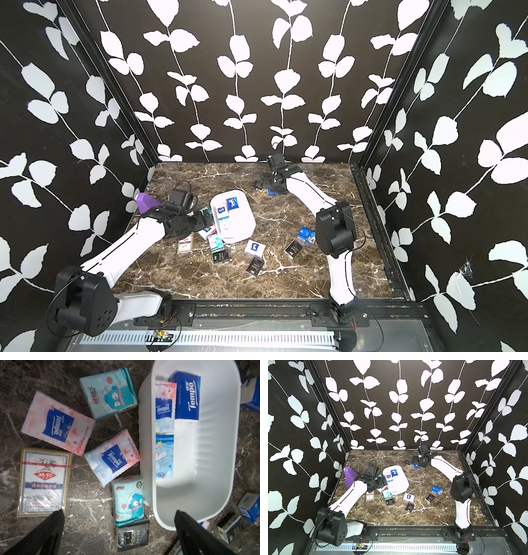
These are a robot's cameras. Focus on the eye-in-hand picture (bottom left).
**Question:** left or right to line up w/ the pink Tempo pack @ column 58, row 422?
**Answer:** left

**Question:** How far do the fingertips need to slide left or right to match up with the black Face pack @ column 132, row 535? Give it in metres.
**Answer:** right 0.019 metres

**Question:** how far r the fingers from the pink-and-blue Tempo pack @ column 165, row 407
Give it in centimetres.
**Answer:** 15.8 centimetres

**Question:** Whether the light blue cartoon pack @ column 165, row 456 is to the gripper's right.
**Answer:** yes

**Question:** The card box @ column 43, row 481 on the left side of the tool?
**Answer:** yes

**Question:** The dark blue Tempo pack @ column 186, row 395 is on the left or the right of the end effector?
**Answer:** right

